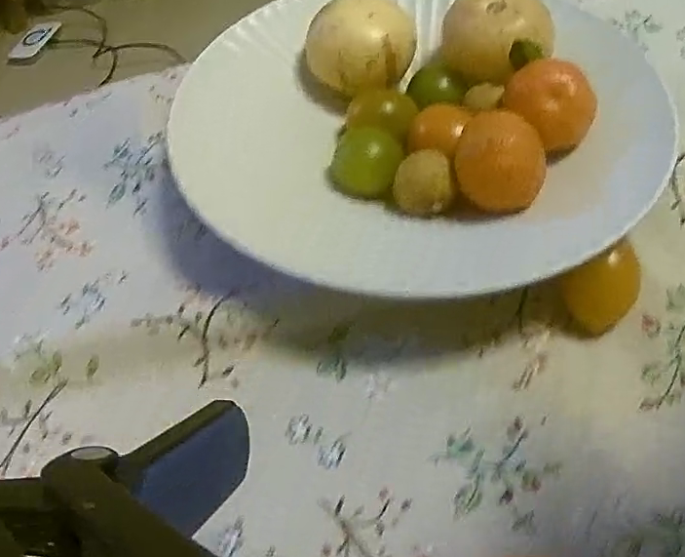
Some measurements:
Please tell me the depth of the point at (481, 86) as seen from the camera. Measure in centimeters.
30.5 centimeters, roughly.
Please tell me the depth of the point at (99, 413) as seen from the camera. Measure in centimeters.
25.5 centimeters, roughly.
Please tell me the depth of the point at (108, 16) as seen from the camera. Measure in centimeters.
106.6 centimeters, roughly.
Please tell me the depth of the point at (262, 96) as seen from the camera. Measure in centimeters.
32.1 centimeters, roughly.
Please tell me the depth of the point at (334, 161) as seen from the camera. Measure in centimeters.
29.2 centimeters, roughly.
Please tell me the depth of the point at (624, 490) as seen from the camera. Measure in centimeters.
21.7 centimeters, roughly.
